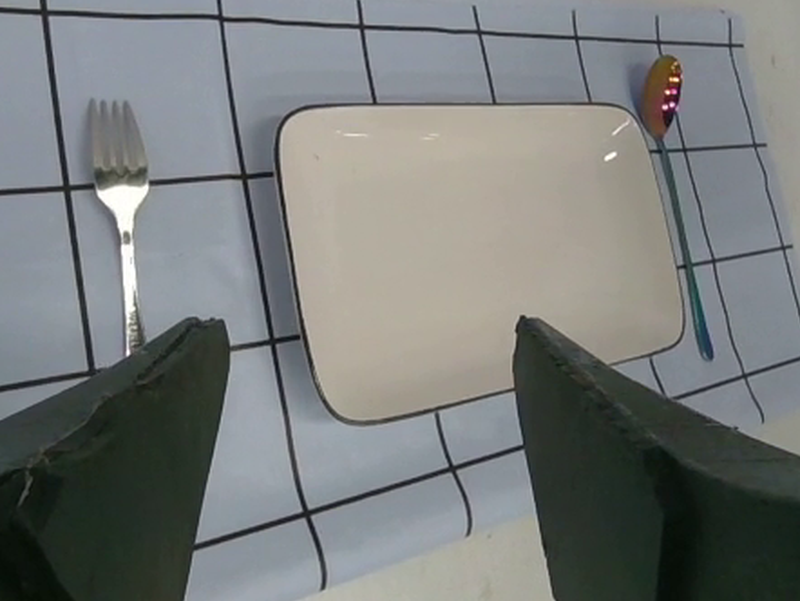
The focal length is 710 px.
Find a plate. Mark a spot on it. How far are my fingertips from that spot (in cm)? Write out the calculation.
Where the fingertips would meet: at (366, 335), depth: about 14.9 cm
Plate: at (444, 223), depth: about 39.0 cm
Ahead = object depth - fingertip depth = 39.0 - 14.9 = 24.1 cm
Right of the fingertips: about 4.3 cm
Down from the fingertips: about -3.2 cm
Total distance = sqrt(ahead^2 + right^2 + down^2) = sqrt(24.1^2 + 4.3^2 + (-3.2)^2) = 24.7 cm
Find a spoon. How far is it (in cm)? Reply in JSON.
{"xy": [665, 78], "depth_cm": 47.7}
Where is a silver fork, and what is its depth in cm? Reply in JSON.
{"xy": [118, 147], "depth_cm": 32.3}
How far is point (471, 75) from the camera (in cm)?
43.0
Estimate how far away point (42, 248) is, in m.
0.304
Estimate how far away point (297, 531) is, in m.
0.324
